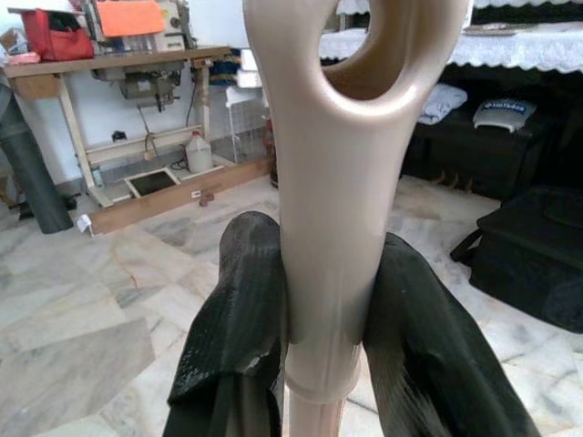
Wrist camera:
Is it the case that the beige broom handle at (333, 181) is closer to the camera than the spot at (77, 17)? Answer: Yes
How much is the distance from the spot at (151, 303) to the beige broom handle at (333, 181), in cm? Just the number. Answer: 128.1
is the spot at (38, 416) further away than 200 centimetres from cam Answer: No
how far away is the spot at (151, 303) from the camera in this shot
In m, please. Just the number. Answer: 1.214
